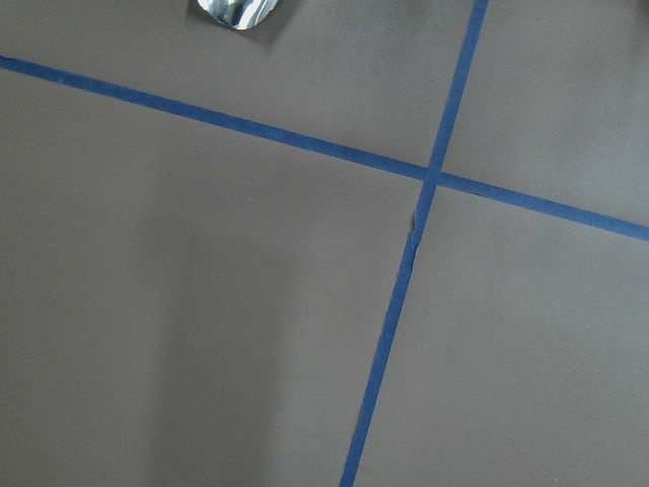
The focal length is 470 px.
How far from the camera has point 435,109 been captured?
34.8 centimetres

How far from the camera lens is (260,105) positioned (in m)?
0.35

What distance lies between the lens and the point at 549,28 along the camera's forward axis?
346 mm

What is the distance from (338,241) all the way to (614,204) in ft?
0.68

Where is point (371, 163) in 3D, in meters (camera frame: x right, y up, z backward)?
(0.034, 0.058, -0.350)

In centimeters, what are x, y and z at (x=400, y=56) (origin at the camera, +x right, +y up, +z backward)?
(5.5, 13.8, -34.8)

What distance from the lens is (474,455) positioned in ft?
1.16

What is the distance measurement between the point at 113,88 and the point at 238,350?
21.8 centimetres

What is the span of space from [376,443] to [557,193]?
0.23m

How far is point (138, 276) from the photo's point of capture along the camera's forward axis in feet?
1.16

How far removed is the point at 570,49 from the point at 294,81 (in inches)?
8.08

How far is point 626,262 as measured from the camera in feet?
1.14

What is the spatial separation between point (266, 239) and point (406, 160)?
0.12m

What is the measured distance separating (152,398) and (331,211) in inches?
7.70

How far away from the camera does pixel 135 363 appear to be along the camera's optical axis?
1.165 feet

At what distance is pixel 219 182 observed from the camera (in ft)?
1.16

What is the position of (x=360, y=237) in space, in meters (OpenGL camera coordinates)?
(0.026, 0.003, -0.351)

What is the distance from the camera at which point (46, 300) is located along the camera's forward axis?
35.5cm
